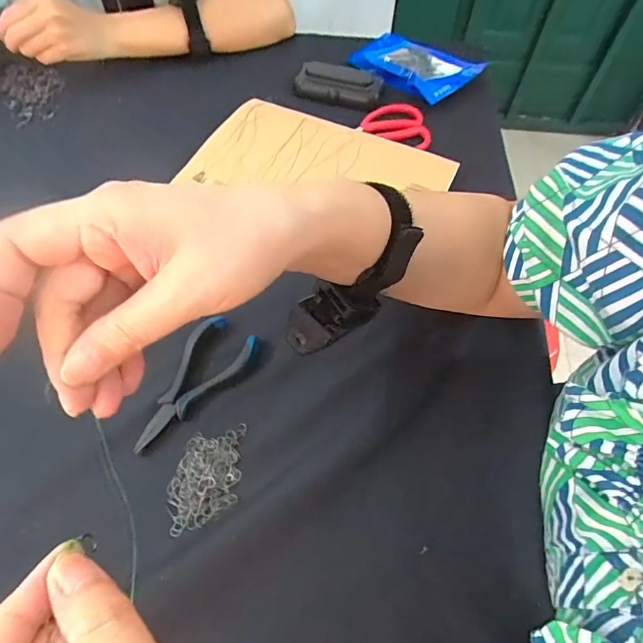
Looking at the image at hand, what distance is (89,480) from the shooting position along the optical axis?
317mm

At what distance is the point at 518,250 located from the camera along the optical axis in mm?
311

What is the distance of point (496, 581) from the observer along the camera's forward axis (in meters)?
0.285

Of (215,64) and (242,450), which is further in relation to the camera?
(215,64)

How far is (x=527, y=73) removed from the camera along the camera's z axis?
145.9cm

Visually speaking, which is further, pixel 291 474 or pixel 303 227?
pixel 291 474

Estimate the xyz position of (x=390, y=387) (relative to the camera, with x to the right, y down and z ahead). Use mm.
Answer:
(56, 54, 367)

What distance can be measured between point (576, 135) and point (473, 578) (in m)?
1.935

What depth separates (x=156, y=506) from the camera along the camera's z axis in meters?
0.314

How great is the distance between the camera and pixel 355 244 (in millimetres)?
242

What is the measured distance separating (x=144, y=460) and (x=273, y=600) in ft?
0.430

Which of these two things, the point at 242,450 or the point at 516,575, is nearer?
the point at 516,575

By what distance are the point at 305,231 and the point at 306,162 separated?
0.999ft

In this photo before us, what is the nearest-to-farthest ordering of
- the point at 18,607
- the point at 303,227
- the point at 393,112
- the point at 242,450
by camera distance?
the point at 18,607 → the point at 303,227 → the point at 242,450 → the point at 393,112

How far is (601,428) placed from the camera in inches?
8.73

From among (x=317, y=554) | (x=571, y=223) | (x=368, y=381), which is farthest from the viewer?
(x=368, y=381)

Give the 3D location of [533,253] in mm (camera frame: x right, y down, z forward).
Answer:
(134, -43, 284)

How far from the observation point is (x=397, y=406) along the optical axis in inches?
14.14

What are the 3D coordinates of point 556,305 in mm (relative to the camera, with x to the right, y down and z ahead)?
(148, -10, 284)

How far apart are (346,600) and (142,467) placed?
0.168 m

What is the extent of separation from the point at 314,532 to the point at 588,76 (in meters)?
1.706

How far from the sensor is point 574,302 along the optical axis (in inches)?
10.96

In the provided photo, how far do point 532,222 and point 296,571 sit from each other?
0.273m
